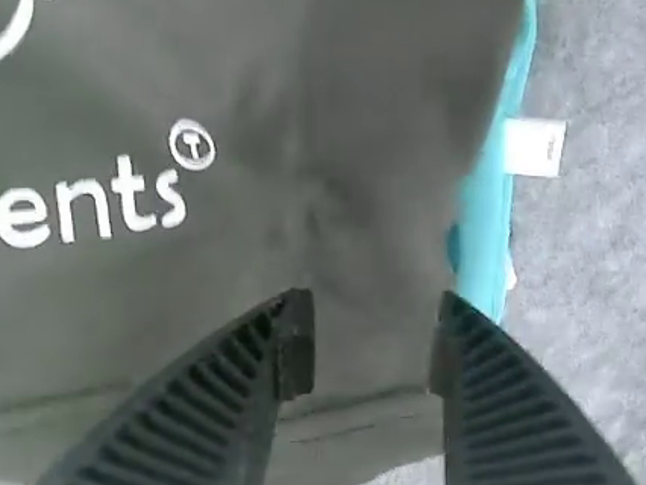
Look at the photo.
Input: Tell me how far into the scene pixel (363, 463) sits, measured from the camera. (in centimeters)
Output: About 21.0 cm
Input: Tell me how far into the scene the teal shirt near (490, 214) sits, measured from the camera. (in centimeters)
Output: About 18.8 cm
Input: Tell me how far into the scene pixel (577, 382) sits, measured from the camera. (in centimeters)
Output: About 25.2 cm
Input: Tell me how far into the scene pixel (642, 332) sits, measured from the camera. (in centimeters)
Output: About 24.7 cm
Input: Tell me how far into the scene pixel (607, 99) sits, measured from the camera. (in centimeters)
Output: About 22.4 cm
